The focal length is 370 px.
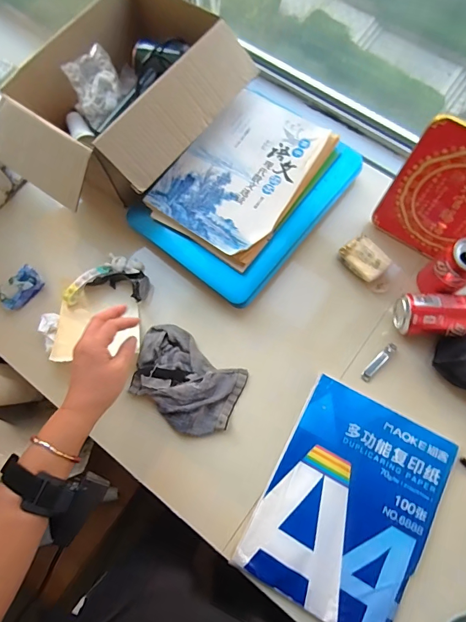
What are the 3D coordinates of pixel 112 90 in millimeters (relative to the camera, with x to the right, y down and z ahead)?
(-208, -379, 643)

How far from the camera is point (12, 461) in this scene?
397 millimetres

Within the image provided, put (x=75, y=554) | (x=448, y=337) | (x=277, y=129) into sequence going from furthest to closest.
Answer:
(x=75, y=554)
(x=277, y=129)
(x=448, y=337)

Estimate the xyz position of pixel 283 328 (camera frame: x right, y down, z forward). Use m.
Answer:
(0.085, 0.030, 0.623)

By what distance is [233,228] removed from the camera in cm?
60.5

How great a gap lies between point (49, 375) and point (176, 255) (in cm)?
30.1

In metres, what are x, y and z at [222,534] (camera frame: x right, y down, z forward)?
(-0.015, 0.321, 0.539)

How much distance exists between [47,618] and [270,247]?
23.07 inches

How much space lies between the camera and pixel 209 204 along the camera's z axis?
2.035 ft

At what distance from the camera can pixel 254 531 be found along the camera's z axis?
527 mm

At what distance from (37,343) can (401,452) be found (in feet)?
2.016

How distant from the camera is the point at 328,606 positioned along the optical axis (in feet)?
1.641

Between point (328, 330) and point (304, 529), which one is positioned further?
point (328, 330)

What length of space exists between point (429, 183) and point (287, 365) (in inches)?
13.96

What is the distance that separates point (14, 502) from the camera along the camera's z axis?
36.2 centimetres

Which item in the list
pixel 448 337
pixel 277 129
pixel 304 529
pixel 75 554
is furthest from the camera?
pixel 75 554

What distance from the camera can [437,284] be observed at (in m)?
0.606

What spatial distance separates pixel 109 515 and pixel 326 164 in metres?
0.807

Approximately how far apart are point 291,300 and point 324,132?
287 millimetres

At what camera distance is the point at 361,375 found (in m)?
0.596

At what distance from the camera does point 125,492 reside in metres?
0.786

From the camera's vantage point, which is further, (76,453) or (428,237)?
(428,237)

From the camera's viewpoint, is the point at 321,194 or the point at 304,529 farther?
the point at 321,194
